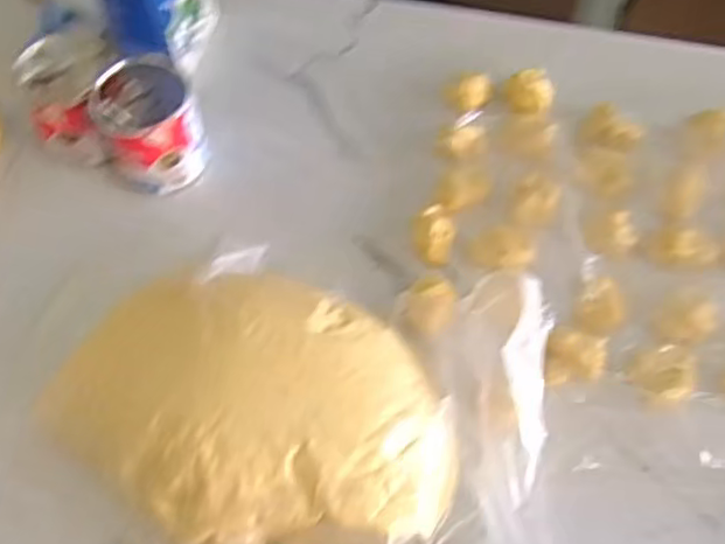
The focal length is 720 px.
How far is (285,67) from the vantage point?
64.5 centimetres

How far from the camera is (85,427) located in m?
0.439

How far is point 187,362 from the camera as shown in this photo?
1.428 feet

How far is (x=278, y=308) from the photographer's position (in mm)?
466

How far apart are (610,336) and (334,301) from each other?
0.612 feet

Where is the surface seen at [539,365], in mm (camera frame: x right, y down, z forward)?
(113, 63, 483)

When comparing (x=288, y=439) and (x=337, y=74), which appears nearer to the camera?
(x=288, y=439)

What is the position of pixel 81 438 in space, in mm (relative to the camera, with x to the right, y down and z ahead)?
(-181, 107, 439)

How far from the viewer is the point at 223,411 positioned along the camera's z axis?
0.420 metres

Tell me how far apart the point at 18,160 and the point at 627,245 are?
1.582ft

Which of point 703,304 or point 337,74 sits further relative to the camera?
point 337,74

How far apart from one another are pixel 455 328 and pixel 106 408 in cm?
23.5

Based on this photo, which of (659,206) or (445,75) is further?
(445,75)

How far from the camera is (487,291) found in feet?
1.608

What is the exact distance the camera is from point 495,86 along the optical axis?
0.629 m

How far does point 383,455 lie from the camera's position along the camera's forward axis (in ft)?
1.404

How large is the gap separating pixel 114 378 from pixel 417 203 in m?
0.273

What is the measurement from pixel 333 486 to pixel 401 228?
22.6 centimetres

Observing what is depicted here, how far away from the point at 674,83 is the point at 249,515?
0.475 m

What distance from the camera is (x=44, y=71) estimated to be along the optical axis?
0.541 meters

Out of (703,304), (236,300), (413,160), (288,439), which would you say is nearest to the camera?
(288,439)

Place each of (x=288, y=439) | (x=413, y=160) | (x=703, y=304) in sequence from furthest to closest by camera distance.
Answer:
(x=413, y=160) > (x=703, y=304) > (x=288, y=439)

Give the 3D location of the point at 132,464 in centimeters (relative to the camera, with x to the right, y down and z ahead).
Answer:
(-14.1, 11.7, 42.0)
